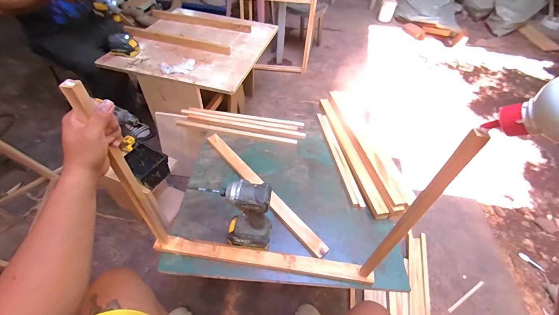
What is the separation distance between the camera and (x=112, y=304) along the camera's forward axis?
52.3cm

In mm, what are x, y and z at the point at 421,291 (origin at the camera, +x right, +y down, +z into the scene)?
(597, 562, 1075)

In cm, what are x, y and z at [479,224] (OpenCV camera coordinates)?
(103.6, 34.4, 132.6)

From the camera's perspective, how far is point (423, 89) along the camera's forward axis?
7.907 ft

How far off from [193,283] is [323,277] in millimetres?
655

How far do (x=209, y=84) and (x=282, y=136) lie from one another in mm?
381

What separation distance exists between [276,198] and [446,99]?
89.74 inches

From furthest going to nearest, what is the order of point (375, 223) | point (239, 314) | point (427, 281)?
point (427, 281)
point (239, 314)
point (375, 223)

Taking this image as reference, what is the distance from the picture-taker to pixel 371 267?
2.060 ft

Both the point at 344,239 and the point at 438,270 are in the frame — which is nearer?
the point at 344,239

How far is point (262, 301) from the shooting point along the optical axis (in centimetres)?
102.3

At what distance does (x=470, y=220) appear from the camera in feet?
4.34

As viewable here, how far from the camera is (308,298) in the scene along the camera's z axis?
104.5 cm

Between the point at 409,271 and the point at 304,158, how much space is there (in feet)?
2.28

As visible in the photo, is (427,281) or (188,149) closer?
(427,281)

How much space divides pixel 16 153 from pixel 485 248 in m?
2.29

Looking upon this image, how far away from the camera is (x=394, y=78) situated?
7.933ft

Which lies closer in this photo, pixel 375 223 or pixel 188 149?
pixel 375 223

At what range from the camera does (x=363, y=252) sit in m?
0.73

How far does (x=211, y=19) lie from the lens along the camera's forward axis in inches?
57.45

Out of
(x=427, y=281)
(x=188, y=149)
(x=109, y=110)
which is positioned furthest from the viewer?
(x=188, y=149)

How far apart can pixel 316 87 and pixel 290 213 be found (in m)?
1.55

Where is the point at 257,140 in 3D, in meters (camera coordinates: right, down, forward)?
(-0.088, -0.066, 1.020)
